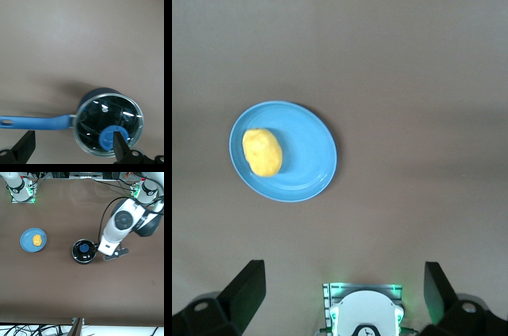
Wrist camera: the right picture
<question>Ignore everything else; how wide is the potato at column 262, row 152?
A) 0.063 m
B) 0.135 m</question>
<answer>A)</answer>
<question>The potato at column 262, row 152 — depth?
A) 1.859 m
B) 0.464 m
C) 0.929 m
D) 0.232 m</question>
<answer>B)</answer>
<question>How far is the plate at column 308, row 161 from me, looking through this camera?
A) 0.119 m
B) 0.518 m
C) 0.249 m
D) 1.077 m</question>
<answer>B)</answer>
